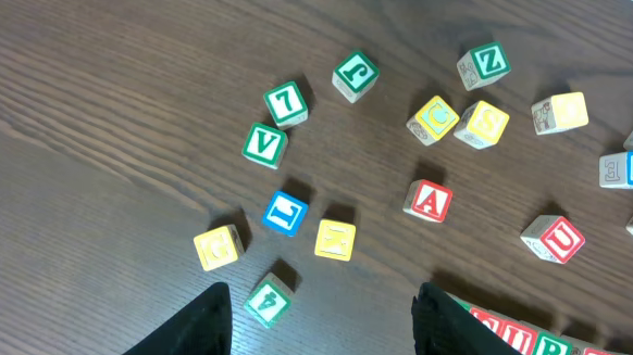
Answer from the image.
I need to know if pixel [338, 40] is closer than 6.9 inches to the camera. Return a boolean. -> False
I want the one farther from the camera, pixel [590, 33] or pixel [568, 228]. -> Pixel [590, 33], by depth.
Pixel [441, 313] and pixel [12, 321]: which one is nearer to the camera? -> I'd say pixel [441, 313].
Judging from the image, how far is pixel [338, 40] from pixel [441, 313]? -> Somewhere around 12.3 inches.
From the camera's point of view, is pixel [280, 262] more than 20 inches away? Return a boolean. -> False
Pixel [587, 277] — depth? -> 12.8 inches or so.
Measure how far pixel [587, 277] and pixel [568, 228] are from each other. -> The distance is about 2.7 inches.
